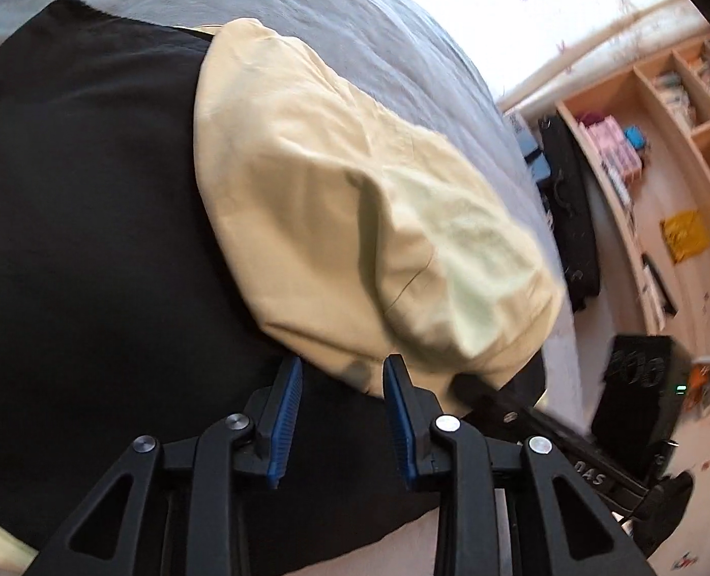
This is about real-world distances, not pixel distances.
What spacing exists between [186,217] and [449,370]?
0.141 meters

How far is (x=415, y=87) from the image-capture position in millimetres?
385

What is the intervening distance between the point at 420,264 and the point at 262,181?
0.242ft

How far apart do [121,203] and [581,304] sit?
4.905ft

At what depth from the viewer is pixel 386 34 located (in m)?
0.398

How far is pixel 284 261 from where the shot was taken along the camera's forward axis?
0.122 m

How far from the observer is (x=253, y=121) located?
113 millimetres

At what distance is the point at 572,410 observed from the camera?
476mm

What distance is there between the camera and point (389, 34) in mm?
409

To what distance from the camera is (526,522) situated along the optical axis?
0.162 ft

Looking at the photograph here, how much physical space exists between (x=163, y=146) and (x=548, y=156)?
139.9 cm

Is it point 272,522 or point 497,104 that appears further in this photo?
point 497,104

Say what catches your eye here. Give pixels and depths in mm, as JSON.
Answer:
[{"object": "yellow garment", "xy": [341, 205], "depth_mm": 123}]

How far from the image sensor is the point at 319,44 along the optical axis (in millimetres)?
258

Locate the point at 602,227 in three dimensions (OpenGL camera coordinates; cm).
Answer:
(110.0, 26.4, -105.0)

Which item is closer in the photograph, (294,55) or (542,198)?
(294,55)

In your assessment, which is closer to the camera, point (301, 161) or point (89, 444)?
point (89, 444)

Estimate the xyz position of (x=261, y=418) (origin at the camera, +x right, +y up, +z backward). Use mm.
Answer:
(-25, -36, -78)
